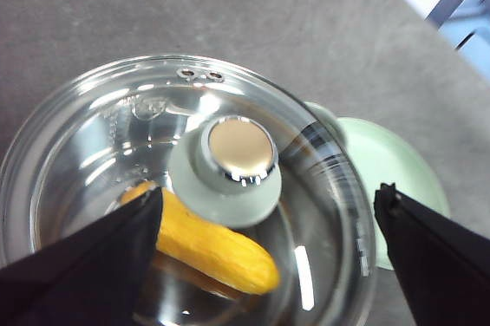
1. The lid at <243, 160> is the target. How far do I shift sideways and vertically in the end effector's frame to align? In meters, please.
0.015 left and 0.027 down
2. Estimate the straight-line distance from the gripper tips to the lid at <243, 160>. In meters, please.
0.087
